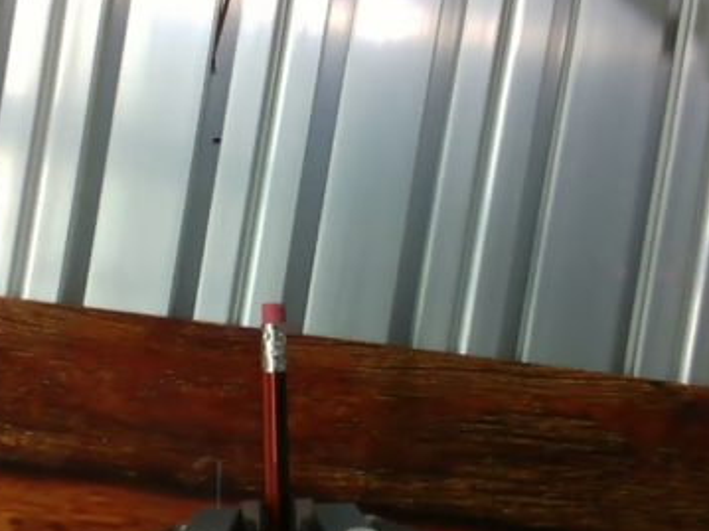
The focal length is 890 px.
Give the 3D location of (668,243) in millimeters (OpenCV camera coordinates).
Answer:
(112, -8, 330)

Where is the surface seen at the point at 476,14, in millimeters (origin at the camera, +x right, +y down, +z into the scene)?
(44, -90, 325)

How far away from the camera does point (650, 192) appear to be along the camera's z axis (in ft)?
1.081

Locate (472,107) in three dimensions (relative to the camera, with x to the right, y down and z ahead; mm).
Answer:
(42, -57, 325)

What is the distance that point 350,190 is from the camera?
1.054 feet

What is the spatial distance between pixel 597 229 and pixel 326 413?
0.117m

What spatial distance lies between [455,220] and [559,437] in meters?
0.086

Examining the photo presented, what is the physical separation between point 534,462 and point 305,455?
0.081 metres

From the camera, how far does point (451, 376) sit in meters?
0.320

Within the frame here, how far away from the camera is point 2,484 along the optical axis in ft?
1.007

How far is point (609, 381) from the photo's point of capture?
1.066 ft

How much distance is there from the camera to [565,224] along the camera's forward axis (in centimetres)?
32.7

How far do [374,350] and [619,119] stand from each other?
121 mm

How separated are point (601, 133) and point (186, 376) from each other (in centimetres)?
17.2

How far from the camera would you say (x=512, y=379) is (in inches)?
12.68

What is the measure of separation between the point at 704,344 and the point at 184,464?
0.190m

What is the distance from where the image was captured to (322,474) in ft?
1.036

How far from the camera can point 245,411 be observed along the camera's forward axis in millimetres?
314
